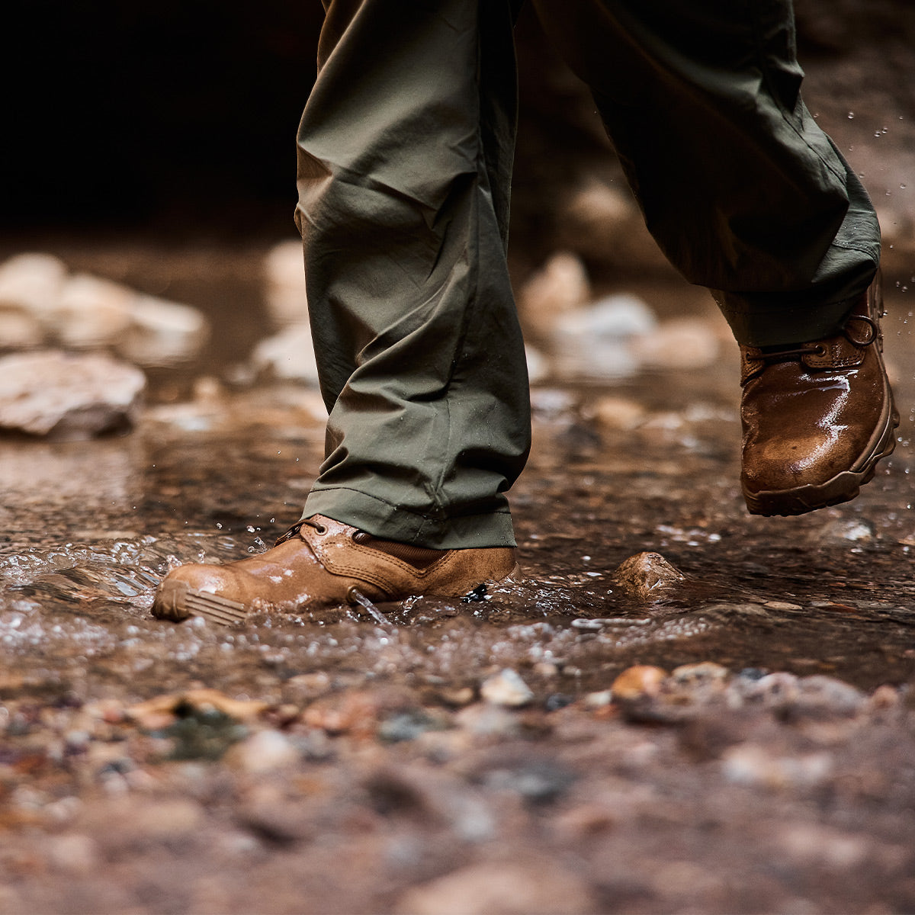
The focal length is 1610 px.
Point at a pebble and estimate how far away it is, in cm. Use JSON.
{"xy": [775, 768], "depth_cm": 101.7}
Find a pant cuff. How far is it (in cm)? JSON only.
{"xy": [410, 521], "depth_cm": 129.8}
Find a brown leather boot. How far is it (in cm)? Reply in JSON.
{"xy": [325, 576], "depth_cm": 127.4}
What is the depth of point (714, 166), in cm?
133.6
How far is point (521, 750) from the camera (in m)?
1.045
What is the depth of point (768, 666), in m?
1.150
